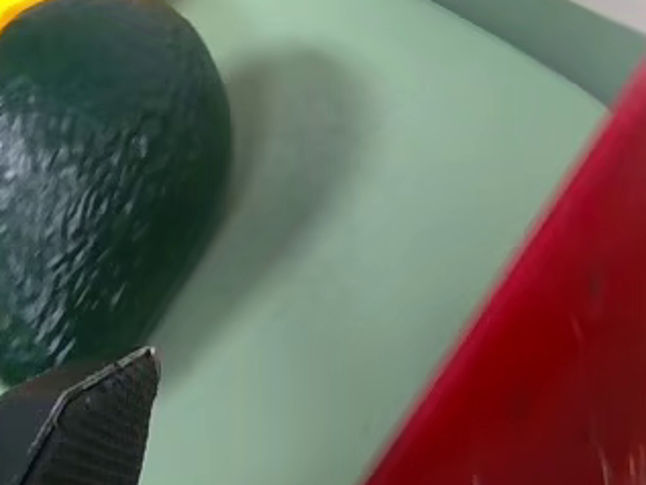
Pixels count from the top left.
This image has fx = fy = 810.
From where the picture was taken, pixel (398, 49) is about 7.8 inches away.
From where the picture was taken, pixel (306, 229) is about 7.4 inches away.
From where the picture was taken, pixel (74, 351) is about 6.5 inches away.
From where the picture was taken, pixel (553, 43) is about 7.7 inches away.
